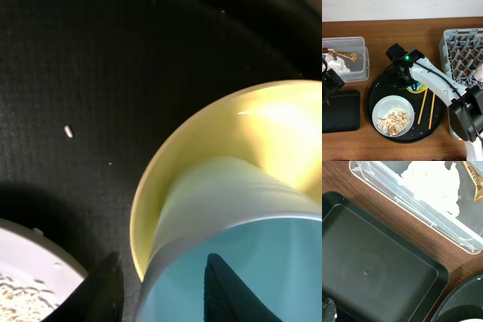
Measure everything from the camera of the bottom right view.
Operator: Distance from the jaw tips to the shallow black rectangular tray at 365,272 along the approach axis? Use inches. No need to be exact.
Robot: 7 in
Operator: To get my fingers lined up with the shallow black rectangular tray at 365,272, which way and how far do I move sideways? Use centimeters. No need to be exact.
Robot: left 10 cm
